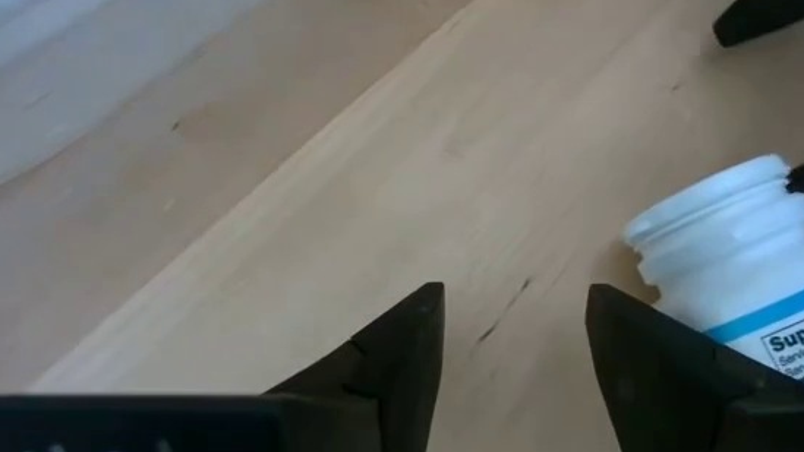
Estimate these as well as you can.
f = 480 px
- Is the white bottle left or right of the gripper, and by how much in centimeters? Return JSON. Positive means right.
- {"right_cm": 5.4}
